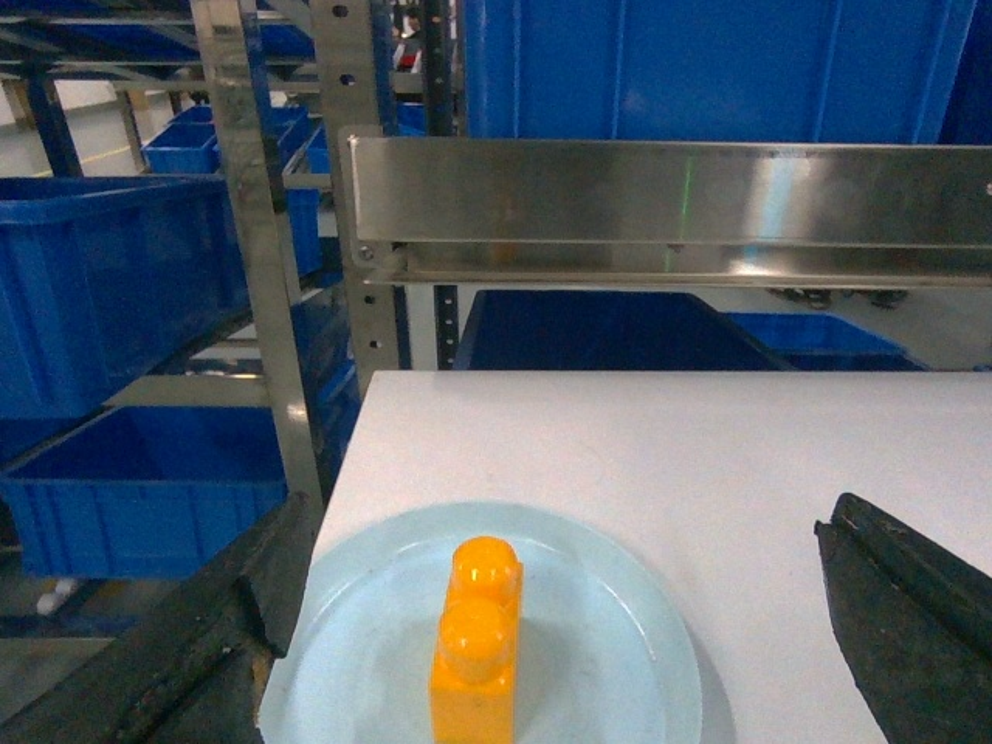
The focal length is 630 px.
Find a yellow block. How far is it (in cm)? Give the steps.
Pixel: (478, 642)
Edges: (437, 638), (517, 643)
Span in pixels = √((517 - 437)² + (643 - 638)²) = 80 px
Actual span ≈ 3.0 cm
Distance from the camera = focal length × actual span / span in pixels = 630 × 3.0 / 80 = 23.6 cm
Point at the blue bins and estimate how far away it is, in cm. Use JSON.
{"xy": [109, 279], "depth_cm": 52.1}
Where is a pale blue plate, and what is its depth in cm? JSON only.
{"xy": [620, 622], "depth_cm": 28.5}
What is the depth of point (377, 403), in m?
0.452
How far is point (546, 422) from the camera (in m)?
0.433
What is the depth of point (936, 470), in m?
0.394
